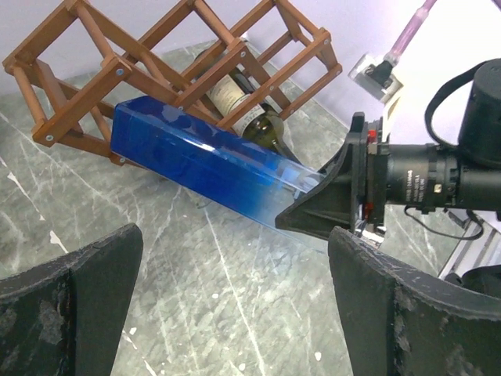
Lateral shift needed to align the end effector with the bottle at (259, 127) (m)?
Right: 0.021 metres.
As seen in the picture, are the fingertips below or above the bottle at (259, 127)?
Below.
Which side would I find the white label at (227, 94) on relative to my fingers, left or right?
Left.
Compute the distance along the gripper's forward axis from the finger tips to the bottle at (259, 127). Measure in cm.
34.8 centimetres.
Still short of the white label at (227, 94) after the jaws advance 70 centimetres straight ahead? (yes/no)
No.
